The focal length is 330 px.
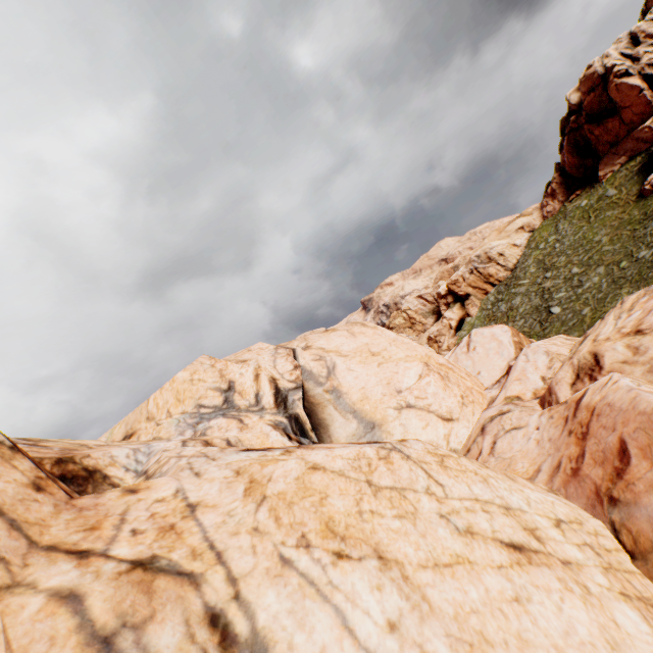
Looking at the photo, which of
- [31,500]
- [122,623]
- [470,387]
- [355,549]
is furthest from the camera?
[470,387]

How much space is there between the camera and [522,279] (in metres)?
43.5

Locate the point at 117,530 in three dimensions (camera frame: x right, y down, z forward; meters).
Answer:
(-2.35, 2.29, 3.67)

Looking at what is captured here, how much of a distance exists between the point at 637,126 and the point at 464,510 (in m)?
51.3

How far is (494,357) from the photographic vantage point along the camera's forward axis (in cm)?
1647

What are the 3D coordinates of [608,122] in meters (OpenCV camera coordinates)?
(33.51, -24.18, 38.78)

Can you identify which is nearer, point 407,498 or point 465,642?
point 465,642

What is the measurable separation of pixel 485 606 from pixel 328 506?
2.28 metres

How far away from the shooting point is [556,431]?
336 inches

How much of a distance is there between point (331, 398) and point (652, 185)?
39.1 m

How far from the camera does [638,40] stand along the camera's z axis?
36.5 meters

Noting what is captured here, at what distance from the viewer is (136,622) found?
2674mm

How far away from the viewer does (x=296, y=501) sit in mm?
4891

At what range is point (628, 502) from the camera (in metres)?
5.73

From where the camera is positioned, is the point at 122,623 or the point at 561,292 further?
the point at 561,292

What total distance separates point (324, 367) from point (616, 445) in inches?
395

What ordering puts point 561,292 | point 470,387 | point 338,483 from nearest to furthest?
1. point 338,483
2. point 470,387
3. point 561,292

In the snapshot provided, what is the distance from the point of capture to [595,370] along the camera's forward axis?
8.84m

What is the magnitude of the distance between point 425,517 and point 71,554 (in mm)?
4671

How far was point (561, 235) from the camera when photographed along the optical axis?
4112 centimetres

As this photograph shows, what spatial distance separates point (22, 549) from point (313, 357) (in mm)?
12409

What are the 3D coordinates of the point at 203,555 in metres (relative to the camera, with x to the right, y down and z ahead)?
(-1.38, 2.57, 3.67)

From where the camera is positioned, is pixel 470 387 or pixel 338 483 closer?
pixel 338 483
